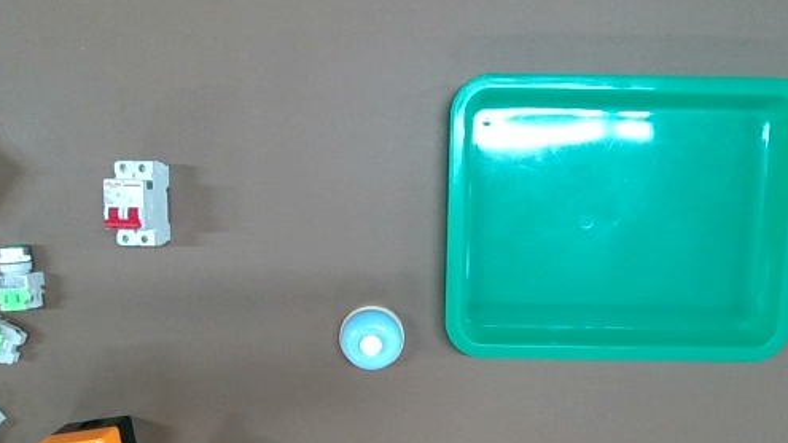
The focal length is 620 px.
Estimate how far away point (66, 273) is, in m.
0.62
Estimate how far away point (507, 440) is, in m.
0.64
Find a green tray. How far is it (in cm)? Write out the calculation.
Pixel: (628, 211)
Edge pixels: (627, 357), (632, 77)
Size in the image = √((632 - 627)² + (357 - 77)²) = 280 px
Actual size ≈ 26.3 cm
Depth = focal length · actual size / size in the image = 620 · 26.3 / 280 = 58.2 cm
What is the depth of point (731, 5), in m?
0.57
